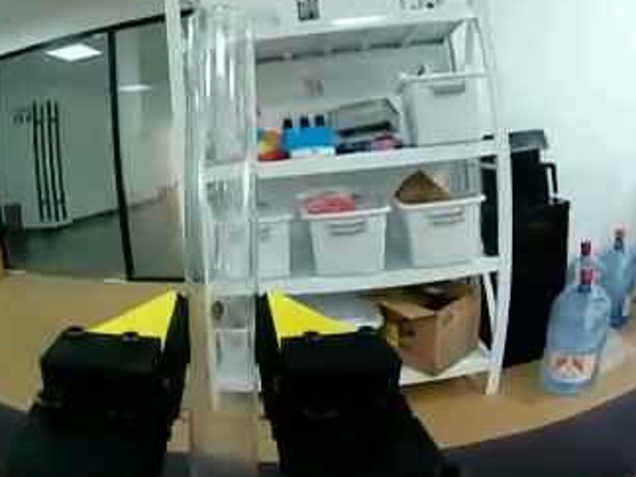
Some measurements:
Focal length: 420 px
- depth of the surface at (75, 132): 3.14 m
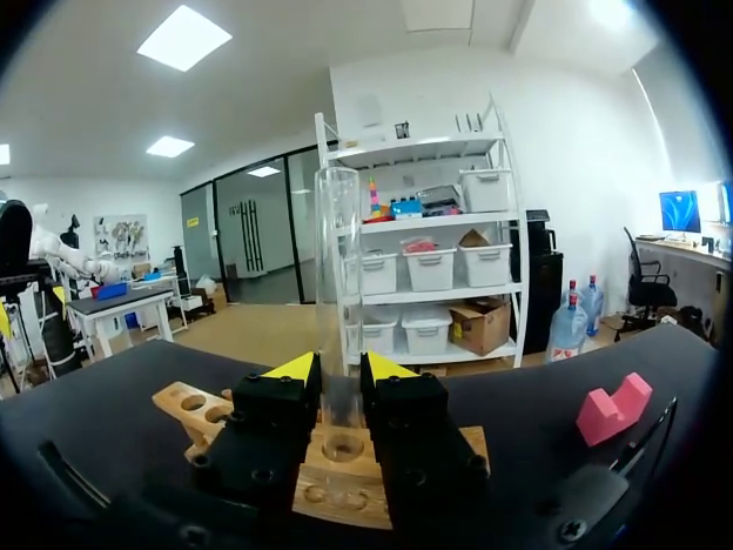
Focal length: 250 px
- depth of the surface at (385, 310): 1.73 m
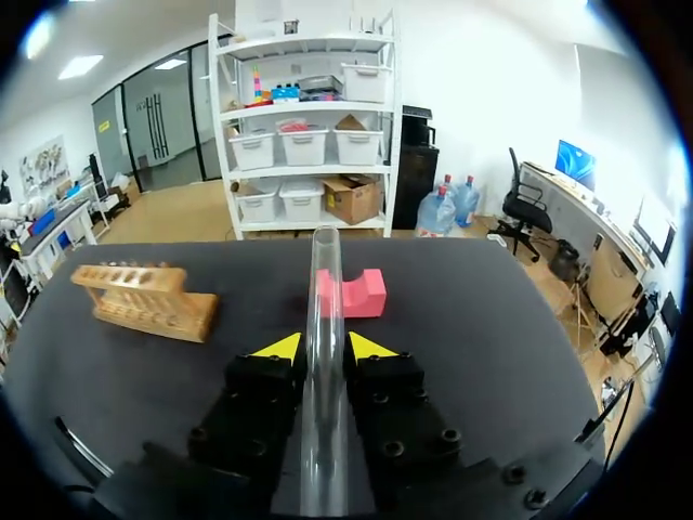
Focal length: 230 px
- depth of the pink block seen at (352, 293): 0.26 m
